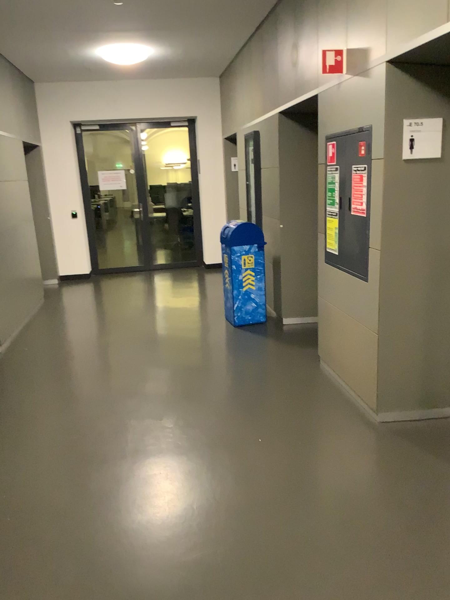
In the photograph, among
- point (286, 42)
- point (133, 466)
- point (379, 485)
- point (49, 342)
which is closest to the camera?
point (379, 485)

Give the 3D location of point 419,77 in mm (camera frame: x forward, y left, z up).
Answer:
(2617, -1030, 1138)

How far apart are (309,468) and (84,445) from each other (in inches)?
52.7

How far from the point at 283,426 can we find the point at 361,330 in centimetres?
79

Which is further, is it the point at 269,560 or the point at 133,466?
the point at 133,466

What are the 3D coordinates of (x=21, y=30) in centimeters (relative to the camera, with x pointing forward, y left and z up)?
(460, 188, 243)

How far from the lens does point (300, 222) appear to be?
196 inches

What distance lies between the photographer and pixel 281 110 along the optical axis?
4.40 m

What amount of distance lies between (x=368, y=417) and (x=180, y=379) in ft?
4.79

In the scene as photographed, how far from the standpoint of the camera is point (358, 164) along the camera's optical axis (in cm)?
310

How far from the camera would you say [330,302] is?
148 inches

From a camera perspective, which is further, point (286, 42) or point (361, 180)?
point (286, 42)

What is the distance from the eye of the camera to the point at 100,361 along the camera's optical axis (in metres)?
4.36

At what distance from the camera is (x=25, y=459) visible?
2875 millimetres

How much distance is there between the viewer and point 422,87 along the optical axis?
263cm

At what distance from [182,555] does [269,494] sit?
21.7 inches

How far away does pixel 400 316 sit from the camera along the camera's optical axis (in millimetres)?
2938

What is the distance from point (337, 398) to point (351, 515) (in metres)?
1.24

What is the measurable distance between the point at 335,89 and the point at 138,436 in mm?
2579

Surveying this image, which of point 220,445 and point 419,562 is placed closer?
point 419,562

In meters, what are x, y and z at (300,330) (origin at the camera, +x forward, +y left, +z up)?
(4.97, -0.76, -0.37)

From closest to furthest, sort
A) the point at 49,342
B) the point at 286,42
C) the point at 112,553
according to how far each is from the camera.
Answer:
1. the point at 112,553
2. the point at 286,42
3. the point at 49,342

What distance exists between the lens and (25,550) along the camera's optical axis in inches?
85.5
